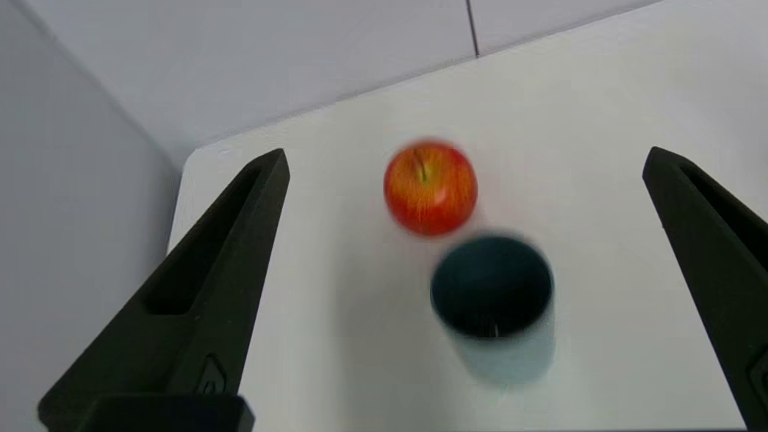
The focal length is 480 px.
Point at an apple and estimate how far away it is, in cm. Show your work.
Position in the image: (431, 192)
Opposite edges: (415, 143), (445, 233)
Apparent size = sqrt((445 - 415)^2 + (233 - 143)^2) = 95 px
Real size ≈ 7.9 cm
Depth = focal length * real size / apparent size = 480 * 7.9 / 95 = 39.9 cm
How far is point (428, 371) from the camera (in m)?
0.350
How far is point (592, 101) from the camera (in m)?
0.489
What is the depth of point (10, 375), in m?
0.302
